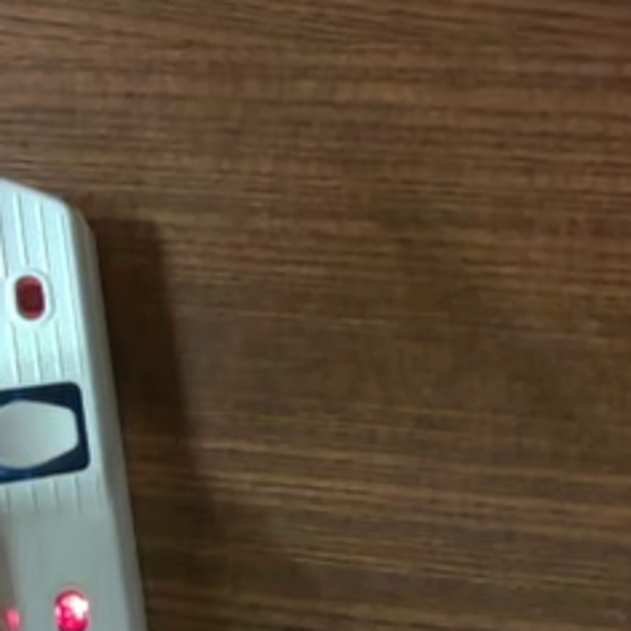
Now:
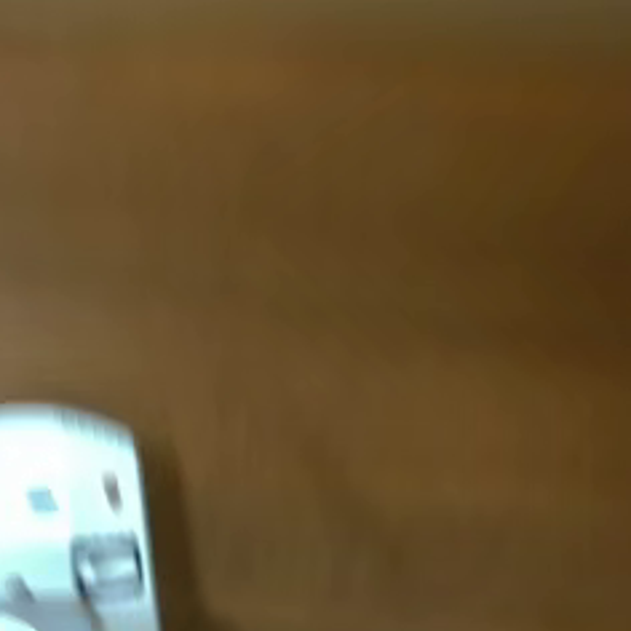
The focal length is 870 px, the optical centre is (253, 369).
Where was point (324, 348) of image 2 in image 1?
[415, 40]
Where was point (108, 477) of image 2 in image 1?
[22, 278]
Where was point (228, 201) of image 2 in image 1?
out of view
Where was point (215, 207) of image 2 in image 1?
out of view
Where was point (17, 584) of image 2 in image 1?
out of view
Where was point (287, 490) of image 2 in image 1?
[347, 294]
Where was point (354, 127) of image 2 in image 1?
out of view
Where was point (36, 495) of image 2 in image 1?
out of view
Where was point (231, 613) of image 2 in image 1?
[249, 503]
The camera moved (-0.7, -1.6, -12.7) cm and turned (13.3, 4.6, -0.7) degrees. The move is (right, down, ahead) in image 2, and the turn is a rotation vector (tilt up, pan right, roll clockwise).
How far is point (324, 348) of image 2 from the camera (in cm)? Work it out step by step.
Same point in image 1: (415, 40)
Lens distortion: small
Without the rotation = (415, 40) rotated by (-13.3, -4.6, 0.7) degrees = (339, 260)
Disparity in y = 260 - 348 = -88 px
Pixels from centre = 260 - 369 = -109 px
Depth = (focal length * move down - pixels from centre * move ahead) / disparity = (870 * (-1.6) - (-109) * (-12.7)) / (-88) = (-1392 - 1384.3) / (-88) = -2776.3 / (-88) = 31.5 cm
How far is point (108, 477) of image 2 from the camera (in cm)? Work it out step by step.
Same point in image 1: (22, 278)
Lens distortion: small
Without the rotation = (22, 278) rotated by (-13.3, -4.6, 0.7) degrees = (-56, 478)
Disparity in x = -56 - 108 = -164 px
Pixels from centre = -56 - 253 = -309 px
Depth = (focal length * move right - pixels from centre * move ahead) / disparity = (870 * (-0.7) - (-309) * (-12.7)) / (-164) = (-609 - 3924.3) / (-164) = -4533.3 / (-164) = 27.6 cm
